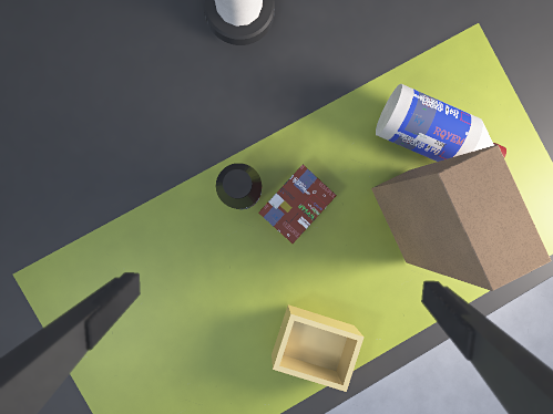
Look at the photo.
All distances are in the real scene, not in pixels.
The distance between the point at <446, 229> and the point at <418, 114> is 162mm.
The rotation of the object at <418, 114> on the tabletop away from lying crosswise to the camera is 22 degrees.
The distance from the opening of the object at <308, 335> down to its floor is 42mm.
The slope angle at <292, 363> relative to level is 89 degrees.
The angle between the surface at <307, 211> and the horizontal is 0 degrees.
